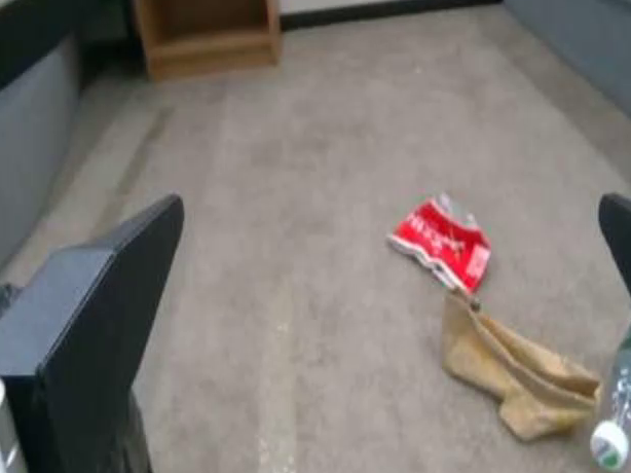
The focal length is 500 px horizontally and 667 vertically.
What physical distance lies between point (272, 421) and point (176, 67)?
1172mm

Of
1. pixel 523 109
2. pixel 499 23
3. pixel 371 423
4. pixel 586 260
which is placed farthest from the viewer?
pixel 499 23

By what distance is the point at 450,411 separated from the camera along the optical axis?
0.56 meters

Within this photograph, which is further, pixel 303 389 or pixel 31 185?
pixel 31 185

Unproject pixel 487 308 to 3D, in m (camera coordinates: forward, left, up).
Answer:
(0.674, -0.235, -0.074)

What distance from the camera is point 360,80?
1.37 meters

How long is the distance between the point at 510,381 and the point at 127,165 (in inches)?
35.71

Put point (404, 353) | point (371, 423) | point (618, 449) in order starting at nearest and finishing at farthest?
point (618, 449) < point (371, 423) < point (404, 353)

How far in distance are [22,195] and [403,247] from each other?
2.301ft

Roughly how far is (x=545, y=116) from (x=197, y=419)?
87.7 centimetres

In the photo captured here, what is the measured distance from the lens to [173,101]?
55.50 inches

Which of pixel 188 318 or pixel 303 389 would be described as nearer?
pixel 303 389

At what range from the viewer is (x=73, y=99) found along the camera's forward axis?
1348 millimetres

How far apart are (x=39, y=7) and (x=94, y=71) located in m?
0.64

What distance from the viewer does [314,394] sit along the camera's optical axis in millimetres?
609

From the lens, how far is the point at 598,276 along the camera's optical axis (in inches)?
27.22

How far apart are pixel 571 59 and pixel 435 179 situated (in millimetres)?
599

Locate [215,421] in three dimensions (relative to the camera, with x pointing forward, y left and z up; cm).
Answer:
(60.2, 11.5, -16.0)

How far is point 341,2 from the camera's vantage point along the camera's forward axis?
1.78 meters

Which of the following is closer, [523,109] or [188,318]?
[188,318]

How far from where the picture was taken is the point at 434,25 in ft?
5.49

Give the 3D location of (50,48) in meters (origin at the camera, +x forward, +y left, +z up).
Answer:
(1.151, 0.593, 0.317)

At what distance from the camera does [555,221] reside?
79.8 centimetres
